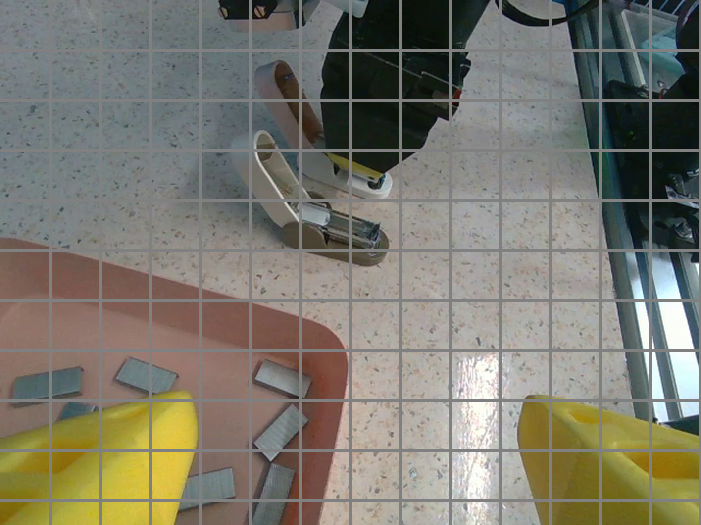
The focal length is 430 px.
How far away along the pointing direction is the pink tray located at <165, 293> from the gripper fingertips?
0.102 m
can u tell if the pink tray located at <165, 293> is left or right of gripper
Left
